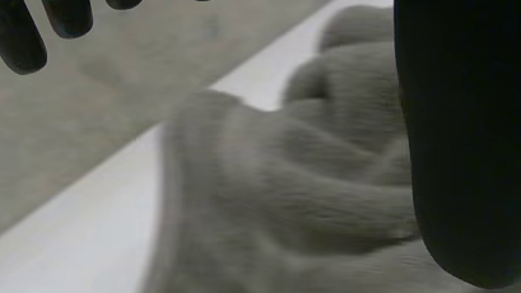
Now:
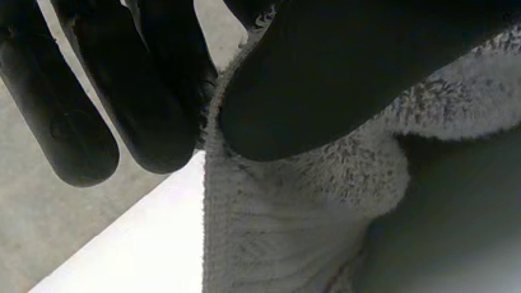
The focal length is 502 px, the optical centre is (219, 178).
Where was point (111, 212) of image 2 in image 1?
out of view
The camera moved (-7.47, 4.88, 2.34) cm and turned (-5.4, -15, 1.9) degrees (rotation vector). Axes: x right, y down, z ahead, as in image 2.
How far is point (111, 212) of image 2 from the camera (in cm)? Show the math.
In image 1: out of view, so can't triangulate
Depth: about 67.2 cm
